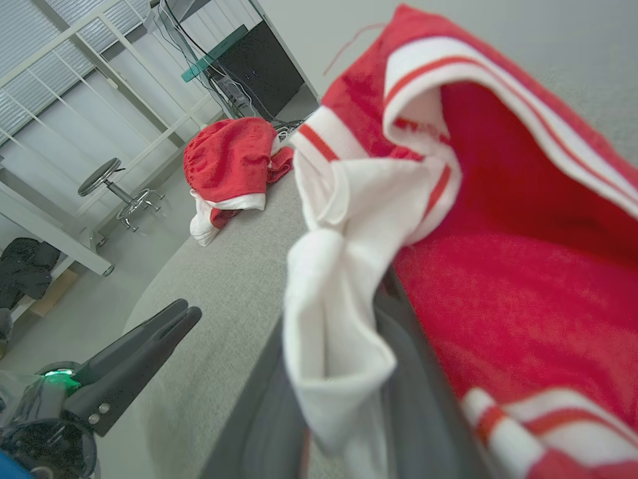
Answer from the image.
closer one? the point at (101, 235) / the point at (176, 224)
The point at (176, 224)
depth from camera for the point at (294, 219)
Give it in feet.
Roughly 1 foot
Is the point at (589, 68) less than 0.44 feet out from the lens? True or false?
False
